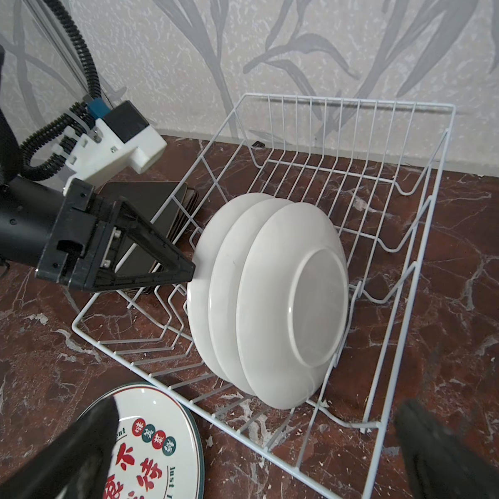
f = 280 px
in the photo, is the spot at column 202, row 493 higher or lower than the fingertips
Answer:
The spot at column 202, row 493 is lower in the photo.
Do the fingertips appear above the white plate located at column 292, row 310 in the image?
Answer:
No.
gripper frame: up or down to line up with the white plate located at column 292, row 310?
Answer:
For pointing at the white plate located at column 292, row 310, the required vertical shift in the gripper's own frame is down.
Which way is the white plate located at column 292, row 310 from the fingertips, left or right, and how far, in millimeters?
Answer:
Roughly 37 mm to the right for the white plate located at column 292, row 310.
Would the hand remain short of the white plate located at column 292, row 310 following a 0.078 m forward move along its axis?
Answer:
yes
